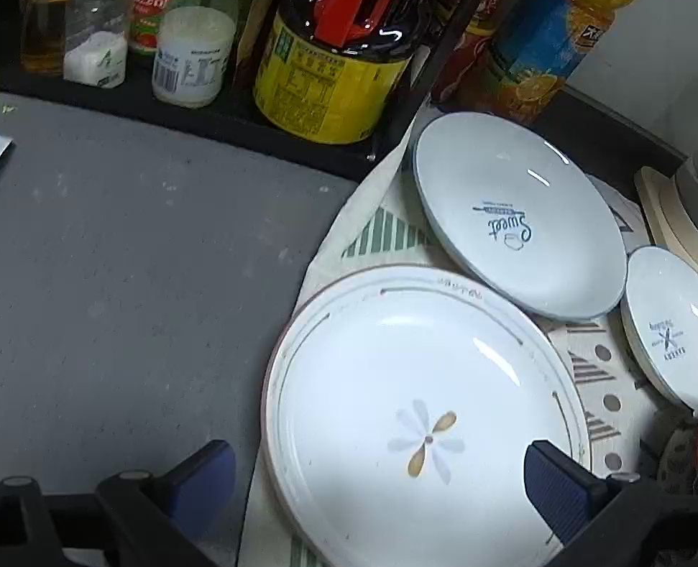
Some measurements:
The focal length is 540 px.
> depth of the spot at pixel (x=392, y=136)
Roughly 357 millimetres
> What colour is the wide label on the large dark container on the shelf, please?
The label is yellow.
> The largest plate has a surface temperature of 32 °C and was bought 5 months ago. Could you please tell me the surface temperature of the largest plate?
The surface temperature of the largest plate is 32 °C.
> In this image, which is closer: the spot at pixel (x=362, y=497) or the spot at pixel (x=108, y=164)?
The spot at pixel (x=362, y=497)
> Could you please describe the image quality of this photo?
Fairly clear, slightly soft, with glare spots.
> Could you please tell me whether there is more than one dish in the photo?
Yes, there is more than one dish in view.
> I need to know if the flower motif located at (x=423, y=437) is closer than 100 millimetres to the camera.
No
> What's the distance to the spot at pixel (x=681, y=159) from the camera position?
Roughly 562 millimetres
